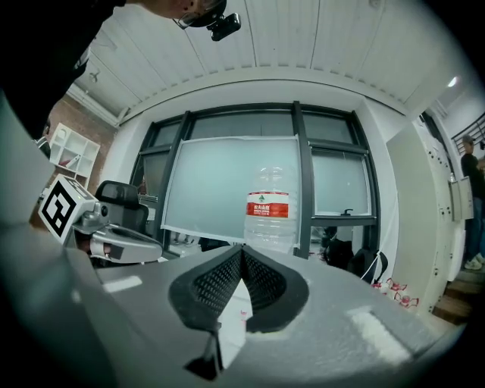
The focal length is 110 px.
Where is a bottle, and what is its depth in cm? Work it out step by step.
Position in the image: (270, 225)
Edges: (246, 207), (296, 210)
Span in the image = √((296 - 246)² + (210 - 207)²) = 50 px
Physical span ≈ 21.0 cm
Depth = focal length × physical span / span in the image = 110 × 21.0 / 50 = 46.2 cm
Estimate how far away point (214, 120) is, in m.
1.576
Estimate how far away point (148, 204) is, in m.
1.315
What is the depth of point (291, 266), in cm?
6.1
